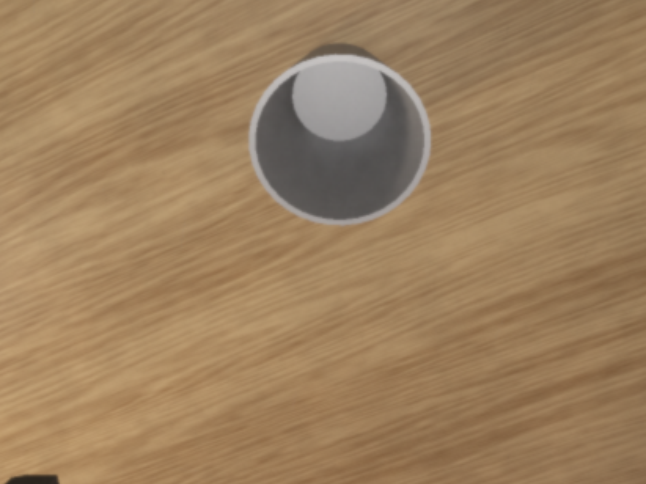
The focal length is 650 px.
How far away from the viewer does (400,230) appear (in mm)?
422

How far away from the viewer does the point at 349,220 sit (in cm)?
32.7

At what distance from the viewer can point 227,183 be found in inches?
16.05

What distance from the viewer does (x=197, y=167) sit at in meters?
0.403

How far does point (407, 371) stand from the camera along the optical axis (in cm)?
47.9

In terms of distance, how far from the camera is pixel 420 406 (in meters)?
0.495

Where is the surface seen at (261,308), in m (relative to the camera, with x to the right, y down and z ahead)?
(-0.042, 0.046, 0.454)

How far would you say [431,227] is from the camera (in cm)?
42.0

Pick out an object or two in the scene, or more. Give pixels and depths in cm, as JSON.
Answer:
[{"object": "cup", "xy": [340, 137], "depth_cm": 38.7}]

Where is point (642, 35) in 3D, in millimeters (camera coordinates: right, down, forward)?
(179, -116, 357)

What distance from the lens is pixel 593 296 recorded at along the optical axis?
0.444 meters
